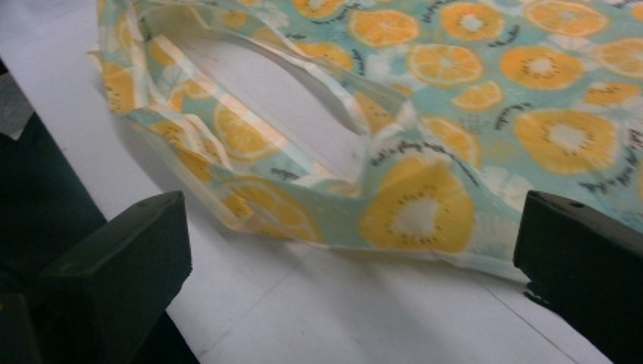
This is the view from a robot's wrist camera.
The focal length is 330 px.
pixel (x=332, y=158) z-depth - 18.7 cm
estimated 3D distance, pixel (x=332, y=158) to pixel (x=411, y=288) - 8.0 cm
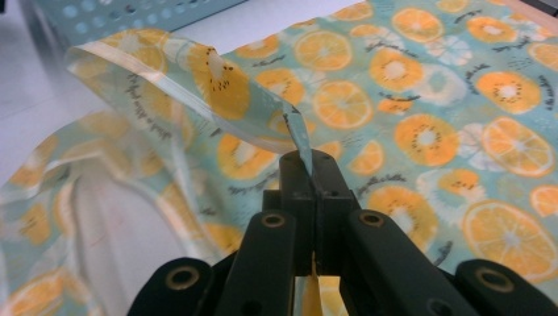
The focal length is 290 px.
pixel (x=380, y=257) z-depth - 5.8 cm
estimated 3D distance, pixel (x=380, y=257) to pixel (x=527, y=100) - 26.2 cm
